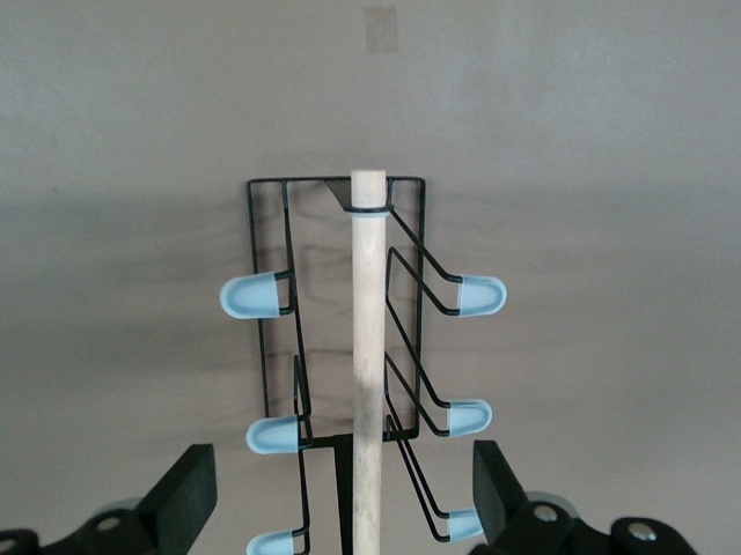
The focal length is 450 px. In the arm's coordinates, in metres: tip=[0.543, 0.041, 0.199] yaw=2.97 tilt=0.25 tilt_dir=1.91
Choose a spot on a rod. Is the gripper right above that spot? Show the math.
Rod: pixel (367, 348)
Where the gripper would land: (328, 286)
Offset right in the image ~ 0.012 m
Offset up in the image ~ 0.025 m, after correcting for the viewing angle (in raw pixels, the point is below the landing spot)
Image right, in the arm's axes = (cos(yaw), sin(yaw)) = (cos(2.97), sin(2.97)) = (-0.985, 0.171)
Image up, in the arm's axes = (-sin(yaw), cos(yaw)) = (-0.171, -0.985)
Move = offset right * image right + offset up * image up = 0.012 * (-0.985, 0.171) + 0.025 * (-0.171, -0.985) = (-0.016, -0.023) m
Goal = tip + move = (0.543, 0.041) + (-0.016, -0.023) = (0.527, 0.018) m
Distance to move = sqrt((-0.016)**2 + (-0.023)**2) = 0.028 m
Lined up (within 0.02 m)? 0.028 >= 0.02, so no
